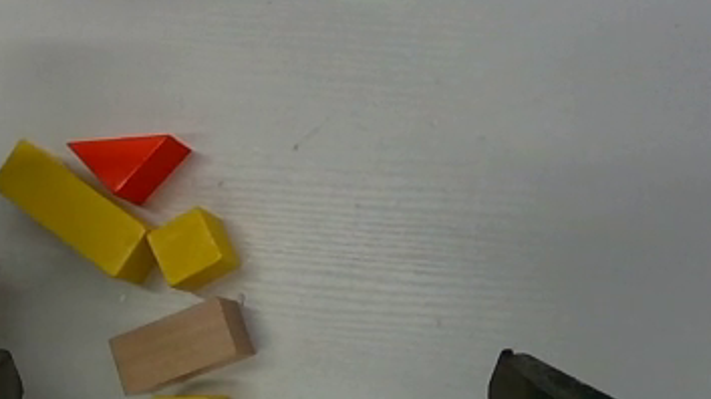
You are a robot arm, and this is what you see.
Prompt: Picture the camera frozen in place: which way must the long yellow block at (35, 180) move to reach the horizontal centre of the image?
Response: right

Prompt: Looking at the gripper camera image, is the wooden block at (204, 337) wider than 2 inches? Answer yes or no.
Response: No

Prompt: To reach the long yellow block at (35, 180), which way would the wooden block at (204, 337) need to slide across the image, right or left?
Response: left

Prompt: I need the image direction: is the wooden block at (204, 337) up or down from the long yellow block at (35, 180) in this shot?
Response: down

